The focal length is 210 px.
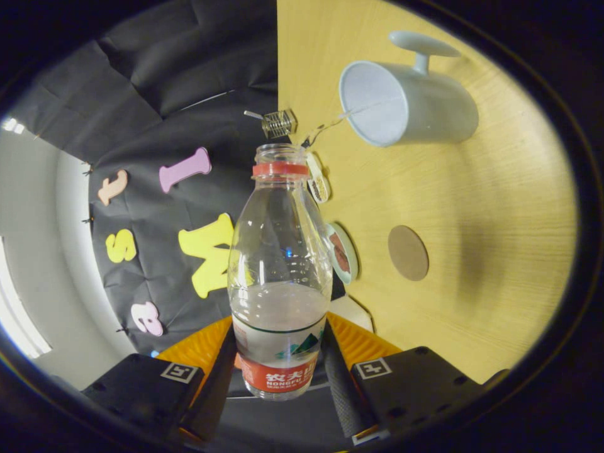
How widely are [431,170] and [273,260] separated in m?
0.23

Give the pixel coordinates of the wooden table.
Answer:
(496,207)

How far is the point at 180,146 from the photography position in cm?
84.2

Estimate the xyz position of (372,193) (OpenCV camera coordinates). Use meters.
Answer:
(0.138, -0.074, 0.383)

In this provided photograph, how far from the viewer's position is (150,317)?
2.636 ft

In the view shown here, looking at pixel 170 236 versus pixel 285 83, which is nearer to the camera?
pixel 285 83

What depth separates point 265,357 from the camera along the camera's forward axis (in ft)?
0.30

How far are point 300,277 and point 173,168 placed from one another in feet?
3.36

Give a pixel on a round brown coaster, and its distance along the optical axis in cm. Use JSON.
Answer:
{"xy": [408, 253], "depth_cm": 31.7}

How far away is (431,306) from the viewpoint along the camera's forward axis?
27.5cm

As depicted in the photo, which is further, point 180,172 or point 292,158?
point 180,172

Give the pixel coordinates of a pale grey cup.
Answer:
[405,104]

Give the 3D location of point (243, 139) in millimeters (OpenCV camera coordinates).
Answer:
(-251, -458, 833)

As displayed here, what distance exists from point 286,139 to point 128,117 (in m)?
0.94

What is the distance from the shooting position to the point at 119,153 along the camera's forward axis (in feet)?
2.78

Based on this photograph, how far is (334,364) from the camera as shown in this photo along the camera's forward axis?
0.08 metres

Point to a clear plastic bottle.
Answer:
[279,277]

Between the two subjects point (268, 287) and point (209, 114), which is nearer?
point (268, 287)

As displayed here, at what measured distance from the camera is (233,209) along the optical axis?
2.656 feet

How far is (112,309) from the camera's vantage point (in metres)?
0.81

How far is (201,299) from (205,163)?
0.72 meters
